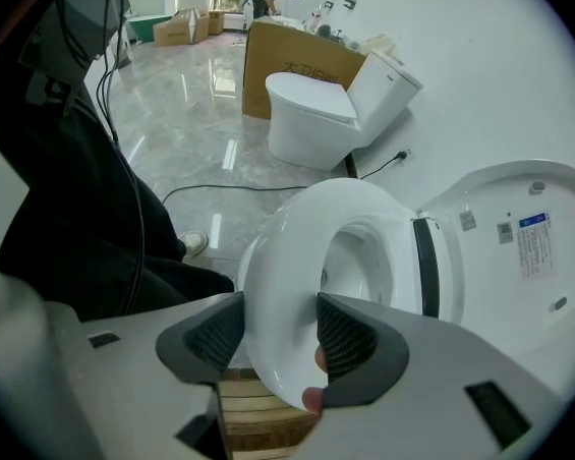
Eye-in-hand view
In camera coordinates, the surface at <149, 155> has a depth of 678 millimeters.
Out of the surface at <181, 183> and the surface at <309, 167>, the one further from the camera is the surface at <309, 167>.
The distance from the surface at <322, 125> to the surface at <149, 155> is 1018 millimeters.
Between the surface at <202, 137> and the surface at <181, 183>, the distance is 361 millimeters.
